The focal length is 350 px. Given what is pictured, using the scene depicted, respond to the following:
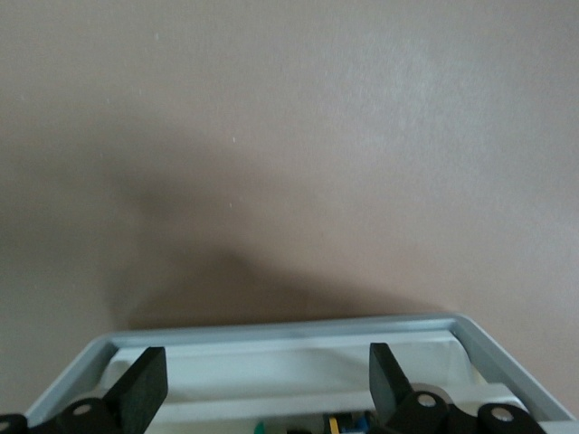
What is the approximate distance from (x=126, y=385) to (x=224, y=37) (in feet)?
0.653

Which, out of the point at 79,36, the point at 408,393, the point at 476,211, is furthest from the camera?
the point at 476,211

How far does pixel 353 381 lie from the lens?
247 millimetres

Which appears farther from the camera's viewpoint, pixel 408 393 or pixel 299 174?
pixel 299 174

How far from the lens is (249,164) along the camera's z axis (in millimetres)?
240

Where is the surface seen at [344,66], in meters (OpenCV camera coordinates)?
(0.033, -0.099, 0.224)

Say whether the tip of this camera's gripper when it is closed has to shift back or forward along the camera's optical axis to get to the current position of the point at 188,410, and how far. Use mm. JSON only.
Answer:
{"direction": "forward", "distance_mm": 25}

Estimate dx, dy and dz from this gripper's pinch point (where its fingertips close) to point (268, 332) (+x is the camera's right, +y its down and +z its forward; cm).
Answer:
(-0.7, 2.0, 9.4)

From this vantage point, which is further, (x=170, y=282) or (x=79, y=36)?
(x=170, y=282)

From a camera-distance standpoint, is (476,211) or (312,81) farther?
(476,211)

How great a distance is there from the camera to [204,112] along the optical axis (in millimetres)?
231

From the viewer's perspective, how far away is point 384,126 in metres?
0.234

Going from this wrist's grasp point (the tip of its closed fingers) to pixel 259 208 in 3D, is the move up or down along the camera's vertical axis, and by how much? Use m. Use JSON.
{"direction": "up", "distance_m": 0.071}

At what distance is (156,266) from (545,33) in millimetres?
304

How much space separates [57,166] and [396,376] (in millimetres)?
249

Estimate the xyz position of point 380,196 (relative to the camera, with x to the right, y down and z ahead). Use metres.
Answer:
(0.062, -0.017, 0.247)

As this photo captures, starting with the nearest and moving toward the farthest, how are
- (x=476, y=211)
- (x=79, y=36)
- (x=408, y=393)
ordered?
(x=408, y=393) < (x=79, y=36) < (x=476, y=211)

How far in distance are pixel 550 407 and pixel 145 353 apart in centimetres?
19.6

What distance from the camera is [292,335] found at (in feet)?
0.839

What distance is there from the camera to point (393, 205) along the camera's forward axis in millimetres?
249

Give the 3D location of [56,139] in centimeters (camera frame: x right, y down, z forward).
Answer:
(-16.0, -5.5, 23.5)

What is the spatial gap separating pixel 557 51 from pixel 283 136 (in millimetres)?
183

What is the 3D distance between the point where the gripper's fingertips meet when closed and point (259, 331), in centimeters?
9.8

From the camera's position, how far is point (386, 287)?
0.874 ft

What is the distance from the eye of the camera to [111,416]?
104mm

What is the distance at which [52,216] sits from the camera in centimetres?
25.0

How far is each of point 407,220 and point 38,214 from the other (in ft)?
0.870
